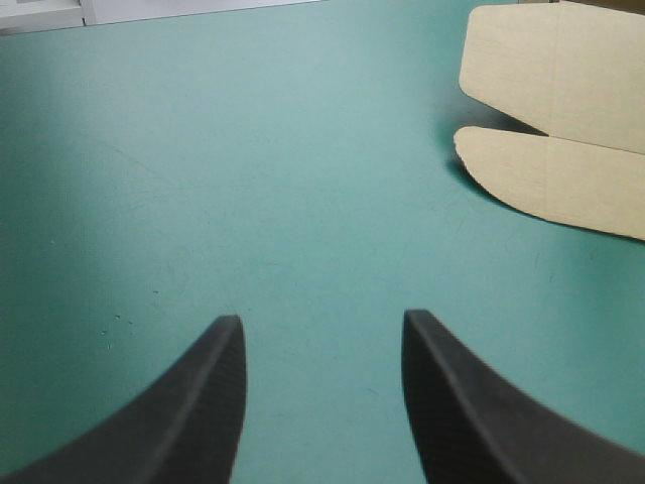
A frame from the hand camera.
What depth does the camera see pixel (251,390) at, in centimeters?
31.7
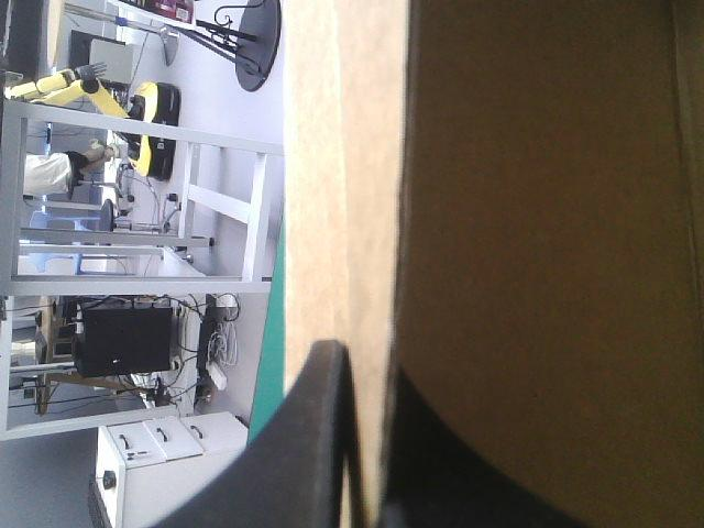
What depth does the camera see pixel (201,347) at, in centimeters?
249.8
